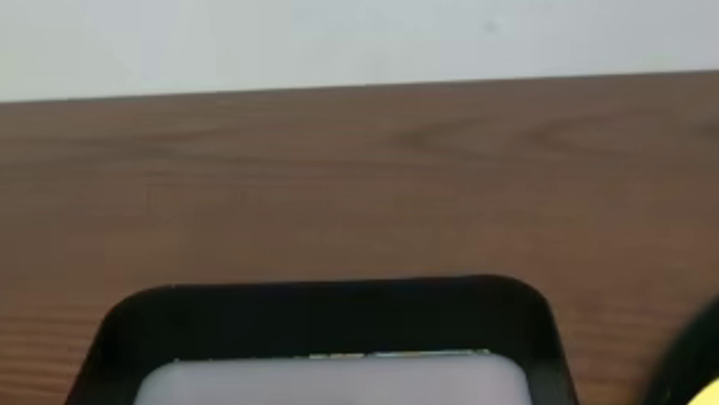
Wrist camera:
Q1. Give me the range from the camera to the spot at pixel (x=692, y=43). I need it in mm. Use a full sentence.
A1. The range from the camera to the spot at pixel (x=692, y=43) is 581 millimeters.

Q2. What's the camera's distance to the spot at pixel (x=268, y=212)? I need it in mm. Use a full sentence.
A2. The camera is separated from the spot at pixel (x=268, y=212) by 462 millimeters.

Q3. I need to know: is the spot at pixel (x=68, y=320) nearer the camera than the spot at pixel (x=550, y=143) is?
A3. yes

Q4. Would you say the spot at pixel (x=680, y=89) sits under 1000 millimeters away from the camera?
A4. yes

